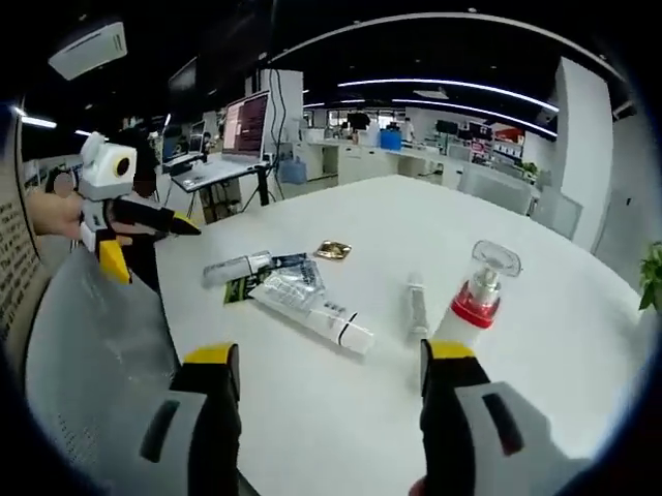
What's the range from the camera to point (326, 385)?
Answer: roughly 197 mm
What's the range from the camera to point (335, 122)?
Answer: roughly 5084 mm
What's the range from the camera to point (157, 267)?
Answer: roughly 368 mm
What's the range from the camera to point (219, 328)?
Answer: roughly 257 mm
What's the range from the camera to point (157, 335)?
Answer: roughly 227 mm
What's the range from the camera to point (384, 101)?
Answer: roughly 4823 mm
How far is point (491, 131) from me, looking through this camera?
Answer: roughly 3146 mm
